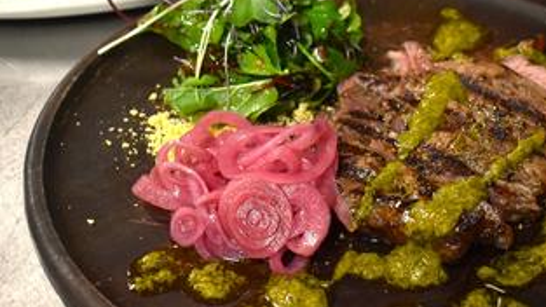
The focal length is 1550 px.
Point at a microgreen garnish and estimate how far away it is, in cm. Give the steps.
Location: (257, 37)
Edge pixels: (100, 51), (358, 20)
Span in the image = sqrt((358 - 100)^2 + (51 - 20)^2) = 260 px
True span ≈ 12.8 cm
Distance = focal length * true span / span in the image = 1550 * 12.8 / 260 = 76.3 cm
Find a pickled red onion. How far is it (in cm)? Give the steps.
Location: (248, 189)
Edge pixels: (135, 184), (337, 196)
Span in the image = sqrt((337 - 135)^2 + (196 - 184)^2) = 202 px
True span ≈ 9.0 cm
Distance = focal length * true span / span in the image = 1550 * 9.0 / 202 = 69.1 cm
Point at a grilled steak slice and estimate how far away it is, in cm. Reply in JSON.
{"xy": [449, 149], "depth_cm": 70.5}
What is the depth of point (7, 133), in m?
0.769
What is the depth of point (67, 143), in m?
0.728
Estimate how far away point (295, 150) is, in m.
0.692
